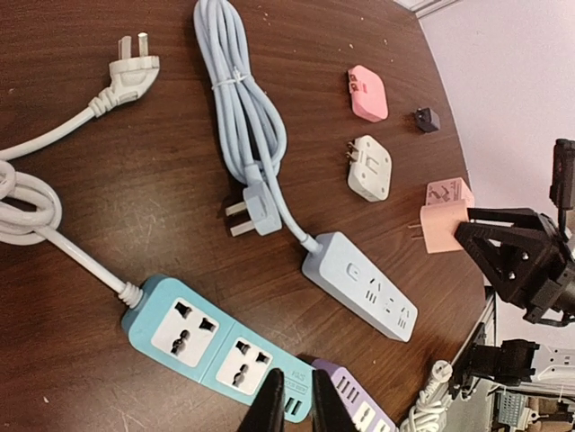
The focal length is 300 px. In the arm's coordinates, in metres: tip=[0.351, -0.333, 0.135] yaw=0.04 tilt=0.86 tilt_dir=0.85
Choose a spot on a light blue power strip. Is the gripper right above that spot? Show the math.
Light blue power strip: at (174, 326)
Spot straight below the gripper: (196, 332)
Offset right in the image ≈ -0.014 m
Offset up in the image ≈ 0.004 m
Image right, in the arm's axes = (cos(yaw), sin(yaw)) = (cos(0.04), sin(0.04)) = (0.999, 0.040)
Image up, in the arm's axes = (-sin(yaw), cos(yaw)) = (-0.040, 0.999)
Move = offset right * image right + offset up * image up = -0.014 * (0.999, 0.040) + 0.004 * (-0.040, 0.999) = (-0.014, 0.003) m
New position = tip + move = (0.351, -0.333) + (-0.014, 0.003) = (0.337, -0.330) m
Distance to move = sqrt((-0.014)^2 + 0.003^2) = 0.014 m
Lined up (within 0.02 m)? 0.014 < 0.02, so yes
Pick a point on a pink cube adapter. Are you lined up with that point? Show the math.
Pink cube adapter: at (366, 85)
Spot straight below the gripper: (196, 332)
Offset right in the image ≈ 0.189 m
Offset up in the image ≈ 0.256 m
Image right, in the arm's axes = (cos(yaw), sin(yaw)) = (cos(0.04), sin(0.04)) = (0.999, 0.040)
Image up, in the arm's axes = (-sin(yaw), cos(yaw)) = (-0.040, 0.999)
Move = offset right * image right + offset up * image up = 0.189 * (0.999, 0.040) + 0.256 * (-0.040, 0.999) = (0.179, 0.263) m
New position = tip + move = (0.351, -0.333) + (0.179, 0.263) = (0.530, -0.070) m
Distance to move = sqrt(0.179^2 + 0.263^2) = 0.318 m
Lined up (within 0.02 m)? 0.318 >= 0.02, so no
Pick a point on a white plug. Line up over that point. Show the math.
White plug: at (370, 159)
Spot straight below the gripper: (196, 332)
Offset right in the image ≈ 0.189 m
Offset up in the image ≈ 0.159 m
Image right, in the arm's axes = (cos(yaw), sin(yaw)) = (cos(0.04), sin(0.04)) = (0.999, 0.040)
Image up, in the arm's axes = (-sin(yaw), cos(yaw)) = (-0.040, 0.999)
Move = offset right * image right + offset up * image up = 0.189 * (0.999, 0.040) + 0.159 * (-0.040, 0.999) = (0.182, 0.166) m
New position = tip + move = (0.351, -0.333) + (0.182, 0.166) = (0.533, -0.167) m
Distance to move = sqrt(0.182^2 + 0.166^2) = 0.246 m
Lined up already (within 0.02 m)? 0.246 >= 0.02, so no
